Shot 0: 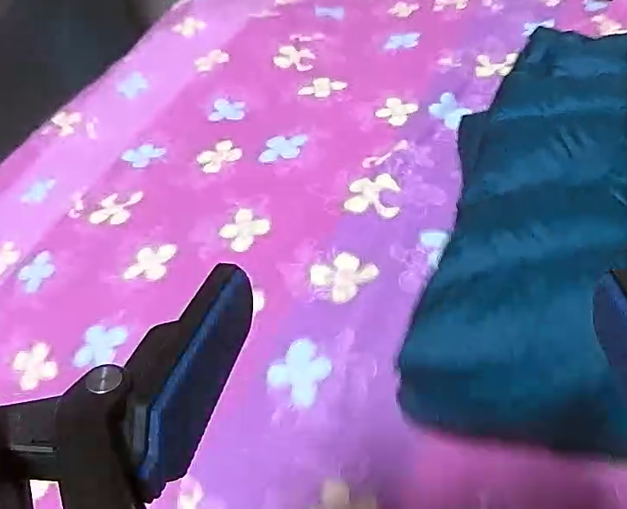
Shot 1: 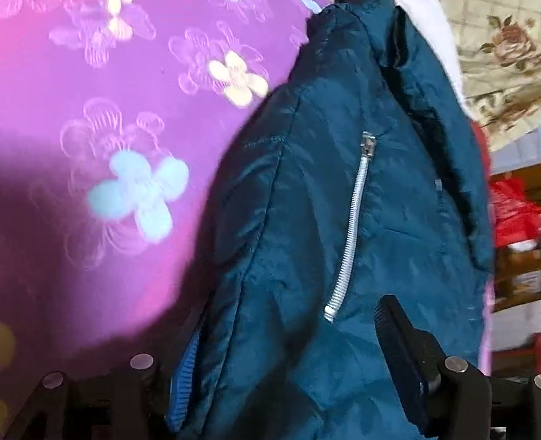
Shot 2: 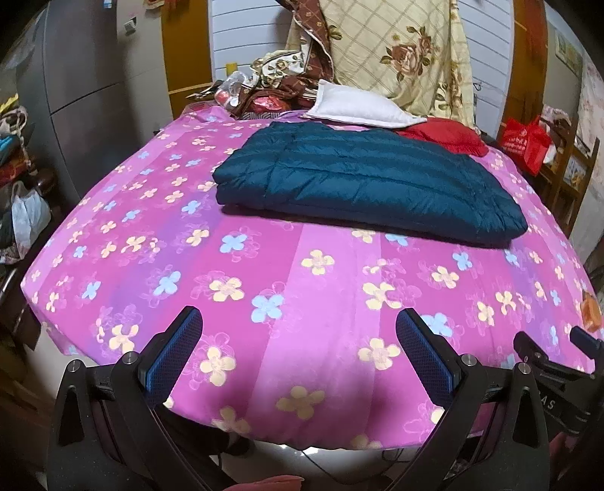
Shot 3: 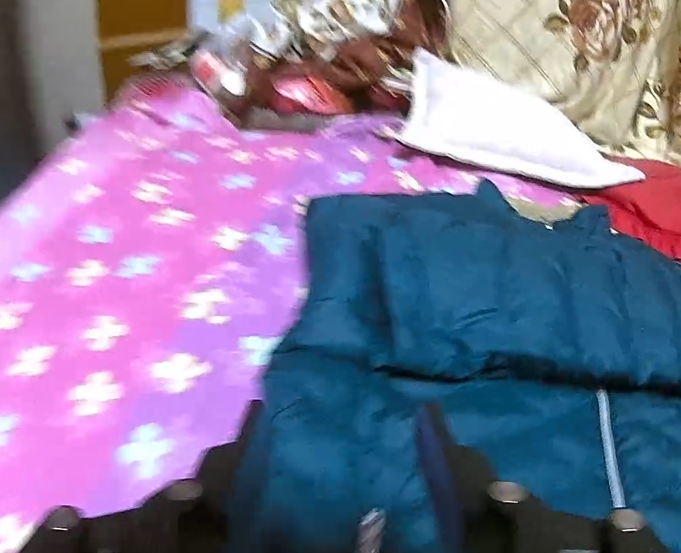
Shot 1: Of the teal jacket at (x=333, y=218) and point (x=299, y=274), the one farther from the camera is the teal jacket at (x=333, y=218).
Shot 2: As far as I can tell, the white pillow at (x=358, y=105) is 0.709 m from the camera.
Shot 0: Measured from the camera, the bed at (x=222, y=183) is 0.428 m away.
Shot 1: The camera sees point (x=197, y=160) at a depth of 0.138 m.
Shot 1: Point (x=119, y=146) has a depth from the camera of 0.111 m.
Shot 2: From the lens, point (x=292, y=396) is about 0.182 m away.
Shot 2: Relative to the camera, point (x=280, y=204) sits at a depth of 0.326 m.
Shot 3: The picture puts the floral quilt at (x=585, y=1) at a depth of 0.679 m.
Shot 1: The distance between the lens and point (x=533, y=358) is 1.317 m.
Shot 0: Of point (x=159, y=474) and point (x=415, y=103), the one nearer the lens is point (x=159, y=474).
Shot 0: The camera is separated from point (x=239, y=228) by 0.388 m.
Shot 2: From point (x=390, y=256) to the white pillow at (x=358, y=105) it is 0.668 m.
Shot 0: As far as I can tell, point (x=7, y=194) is 0.494 m from the camera.
